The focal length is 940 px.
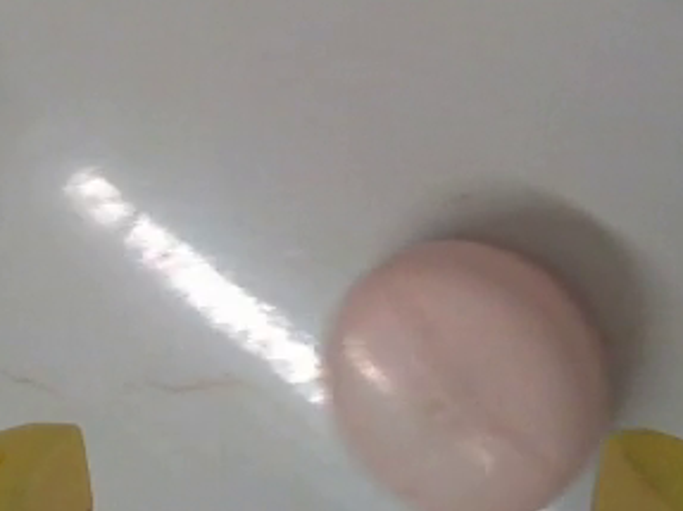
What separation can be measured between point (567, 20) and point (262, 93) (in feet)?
0.202

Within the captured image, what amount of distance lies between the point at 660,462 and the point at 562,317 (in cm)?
7.3

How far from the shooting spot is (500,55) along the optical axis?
16.2 cm

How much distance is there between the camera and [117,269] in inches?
8.27

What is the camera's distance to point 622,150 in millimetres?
157

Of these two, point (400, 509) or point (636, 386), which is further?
point (400, 509)

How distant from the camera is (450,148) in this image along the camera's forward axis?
170 millimetres

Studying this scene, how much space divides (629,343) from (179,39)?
0.105m

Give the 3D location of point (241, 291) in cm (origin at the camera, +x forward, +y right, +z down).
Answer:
(19.8, -2.1, 0.7)

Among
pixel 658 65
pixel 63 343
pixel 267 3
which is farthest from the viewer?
pixel 63 343

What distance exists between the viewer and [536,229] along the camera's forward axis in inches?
6.58

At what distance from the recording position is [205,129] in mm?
192

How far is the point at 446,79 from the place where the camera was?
167 millimetres

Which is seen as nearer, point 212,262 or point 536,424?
point 536,424

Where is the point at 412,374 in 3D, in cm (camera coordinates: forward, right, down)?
(16.3, 1.2, 2.0)

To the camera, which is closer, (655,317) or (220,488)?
(655,317)

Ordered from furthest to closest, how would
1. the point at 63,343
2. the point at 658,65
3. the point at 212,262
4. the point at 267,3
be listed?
the point at 63,343, the point at 212,262, the point at 267,3, the point at 658,65

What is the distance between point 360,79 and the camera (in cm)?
17.4

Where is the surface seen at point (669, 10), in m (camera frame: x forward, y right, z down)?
(0.148, 0.053, -0.040)

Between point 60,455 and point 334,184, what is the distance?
10.3 cm

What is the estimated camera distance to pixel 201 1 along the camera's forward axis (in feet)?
0.605
